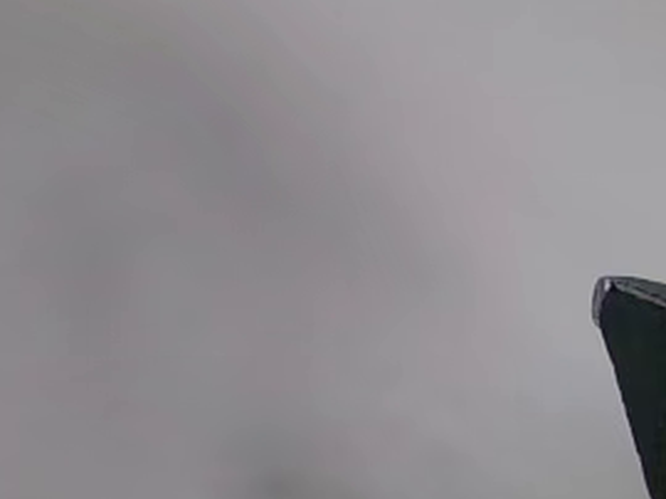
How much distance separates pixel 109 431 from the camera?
219mm

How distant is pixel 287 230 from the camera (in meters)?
0.271

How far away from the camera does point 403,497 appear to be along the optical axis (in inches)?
8.32

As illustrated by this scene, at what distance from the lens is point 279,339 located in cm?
24.2

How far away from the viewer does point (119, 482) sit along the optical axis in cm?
21.0

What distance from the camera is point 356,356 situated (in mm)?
240

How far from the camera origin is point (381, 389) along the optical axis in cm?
23.3

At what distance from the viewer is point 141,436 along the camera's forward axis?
0.718ft

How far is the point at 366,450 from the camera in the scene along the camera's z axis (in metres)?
0.220
